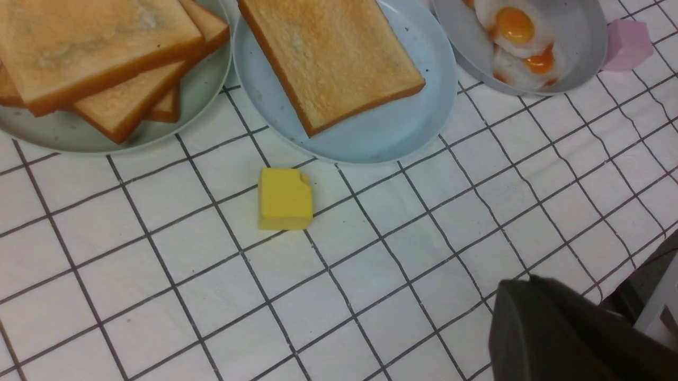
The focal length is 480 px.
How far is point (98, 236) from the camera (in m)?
0.316
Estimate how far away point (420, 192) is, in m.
0.385
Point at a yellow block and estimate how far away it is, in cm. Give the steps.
Location: (284, 198)
Endpoints: (286, 168), (286, 230)
Size in pixels = 230 − 168 = 62 px
Actual size ≈ 4.4 cm
Distance from the camera = focal length × actual size ÷ size in pixels = 480 × 4.4 ÷ 62 = 34.1 cm
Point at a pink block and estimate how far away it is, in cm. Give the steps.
Location: (628, 45)
Endpoints: (626, 71), (632, 20)
Size in pixels = √((632 − 626)² + (71 − 20)²) = 51 px
Actual size ≈ 4.8 cm
Distance from the camera = focal length × actual size ÷ size in pixels = 480 × 4.8 ÷ 51 = 45.2 cm
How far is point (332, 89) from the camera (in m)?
0.366
